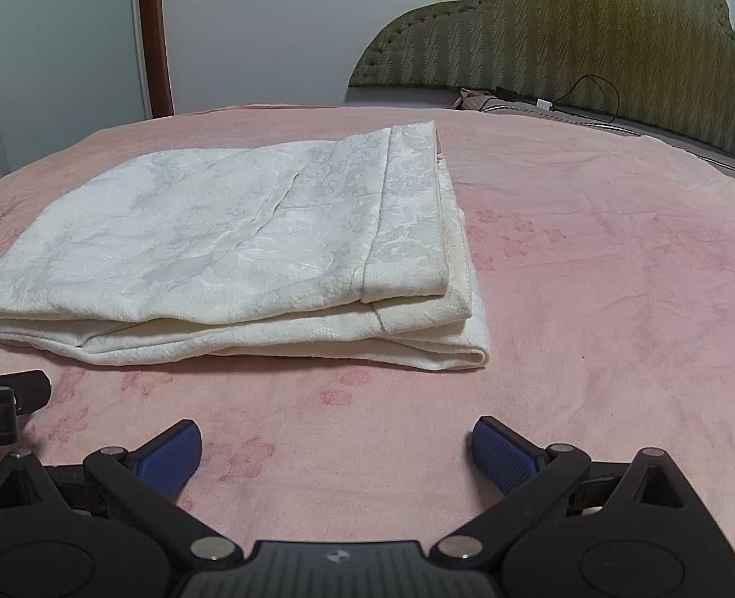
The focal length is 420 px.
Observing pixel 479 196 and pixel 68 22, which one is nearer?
pixel 479 196

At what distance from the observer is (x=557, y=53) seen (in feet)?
3.737

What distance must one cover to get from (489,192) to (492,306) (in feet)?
0.517

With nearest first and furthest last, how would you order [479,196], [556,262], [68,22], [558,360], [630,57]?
[558,360] → [556,262] → [479,196] → [68,22] → [630,57]

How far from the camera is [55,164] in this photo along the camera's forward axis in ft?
1.545

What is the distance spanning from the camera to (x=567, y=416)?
0.152m

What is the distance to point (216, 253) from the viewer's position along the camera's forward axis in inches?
7.38

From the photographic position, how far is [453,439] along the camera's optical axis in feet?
0.475

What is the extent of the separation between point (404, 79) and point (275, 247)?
4.360 ft

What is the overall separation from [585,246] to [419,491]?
221 millimetres

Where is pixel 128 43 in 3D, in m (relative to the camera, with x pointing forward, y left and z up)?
(1.165, 0.868, 0.983)

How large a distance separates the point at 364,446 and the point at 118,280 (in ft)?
0.444

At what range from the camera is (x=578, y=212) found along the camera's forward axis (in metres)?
0.311

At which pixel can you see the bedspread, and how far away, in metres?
[624, 286], 0.228 metres

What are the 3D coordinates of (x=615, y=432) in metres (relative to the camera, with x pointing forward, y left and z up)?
(0.143, -0.102, -0.052)

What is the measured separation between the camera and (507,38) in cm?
115.0

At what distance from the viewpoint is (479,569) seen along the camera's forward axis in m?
0.052

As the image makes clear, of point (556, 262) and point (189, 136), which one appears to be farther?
point (189, 136)
